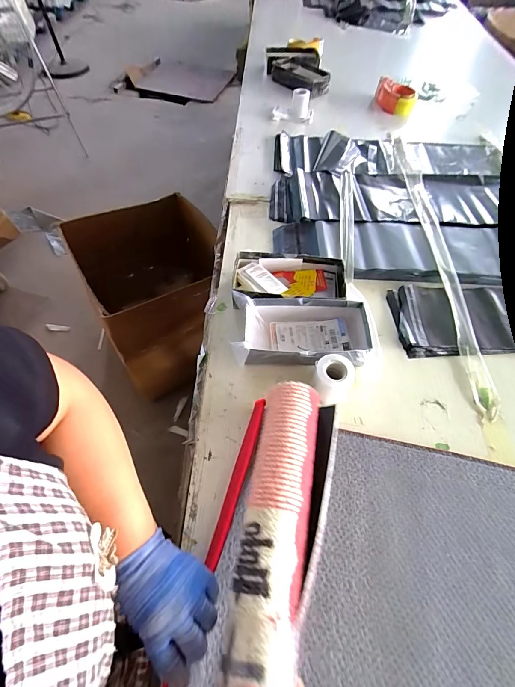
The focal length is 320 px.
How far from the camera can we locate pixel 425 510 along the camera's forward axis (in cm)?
44.9

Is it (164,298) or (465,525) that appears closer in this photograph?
(465,525)

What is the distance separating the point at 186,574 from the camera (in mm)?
353

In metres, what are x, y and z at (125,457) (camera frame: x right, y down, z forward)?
(-0.154, 0.133, 0.378)

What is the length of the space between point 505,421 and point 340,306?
319 mm

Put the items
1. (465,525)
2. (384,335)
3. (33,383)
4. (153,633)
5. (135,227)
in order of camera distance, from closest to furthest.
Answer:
1. (33,383)
2. (153,633)
3. (465,525)
4. (384,335)
5. (135,227)

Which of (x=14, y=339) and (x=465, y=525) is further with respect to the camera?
(x=465, y=525)

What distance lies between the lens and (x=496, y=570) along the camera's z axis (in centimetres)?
41.2

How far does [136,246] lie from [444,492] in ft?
4.55

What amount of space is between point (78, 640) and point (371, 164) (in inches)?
40.13

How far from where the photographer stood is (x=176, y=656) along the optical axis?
0.32 m

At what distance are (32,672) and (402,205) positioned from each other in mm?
882

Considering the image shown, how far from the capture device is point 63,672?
190 millimetres

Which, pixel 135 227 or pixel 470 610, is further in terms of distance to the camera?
pixel 135 227

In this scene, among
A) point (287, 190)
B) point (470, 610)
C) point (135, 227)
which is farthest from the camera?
point (135, 227)

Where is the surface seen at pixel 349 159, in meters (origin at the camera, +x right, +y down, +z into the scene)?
(0.239, -0.476, 0.838)

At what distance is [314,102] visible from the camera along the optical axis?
102.3 centimetres

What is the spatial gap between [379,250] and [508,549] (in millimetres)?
548

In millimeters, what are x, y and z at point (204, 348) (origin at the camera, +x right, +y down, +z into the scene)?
(-100, 10, 606)

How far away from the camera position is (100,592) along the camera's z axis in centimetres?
23.7

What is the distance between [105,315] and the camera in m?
0.94

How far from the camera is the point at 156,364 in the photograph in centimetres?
120.3

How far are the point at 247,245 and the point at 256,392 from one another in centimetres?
36.4
